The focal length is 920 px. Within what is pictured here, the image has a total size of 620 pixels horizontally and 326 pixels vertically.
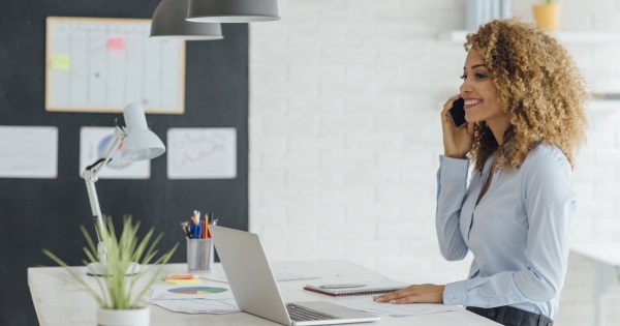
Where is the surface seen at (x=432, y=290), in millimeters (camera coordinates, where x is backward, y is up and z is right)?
(-2311, -319, 307)

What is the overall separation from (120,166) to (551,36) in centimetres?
220

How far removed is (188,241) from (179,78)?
137 centimetres

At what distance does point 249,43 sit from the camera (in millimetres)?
4168

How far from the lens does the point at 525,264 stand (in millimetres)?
2406

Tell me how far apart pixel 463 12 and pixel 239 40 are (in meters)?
1.06

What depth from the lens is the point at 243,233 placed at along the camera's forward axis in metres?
2.05

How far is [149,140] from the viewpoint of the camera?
9.14 ft

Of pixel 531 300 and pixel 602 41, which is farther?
pixel 602 41

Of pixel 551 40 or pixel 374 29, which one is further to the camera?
pixel 374 29

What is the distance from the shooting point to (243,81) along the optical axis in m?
4.17

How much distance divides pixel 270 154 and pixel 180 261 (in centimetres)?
63

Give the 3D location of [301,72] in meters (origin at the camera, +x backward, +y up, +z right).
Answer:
(-4.21, 0.41, -0.04)

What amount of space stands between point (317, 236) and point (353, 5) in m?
1.08

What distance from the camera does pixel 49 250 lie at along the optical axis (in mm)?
4094

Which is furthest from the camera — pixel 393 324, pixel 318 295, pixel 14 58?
pixel 14 58

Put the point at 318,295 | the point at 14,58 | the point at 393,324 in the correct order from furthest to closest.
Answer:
1. the point at 14,58
2. the point at 318,295
3. the point at 393,324

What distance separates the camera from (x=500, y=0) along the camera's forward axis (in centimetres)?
421

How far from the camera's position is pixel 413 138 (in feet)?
14.1

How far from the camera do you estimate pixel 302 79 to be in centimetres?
421

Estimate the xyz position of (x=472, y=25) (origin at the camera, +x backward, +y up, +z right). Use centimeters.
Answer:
(-421, 63, 74)

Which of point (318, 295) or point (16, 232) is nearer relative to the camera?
point (318, 295)

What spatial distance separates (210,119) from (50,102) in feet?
2.30
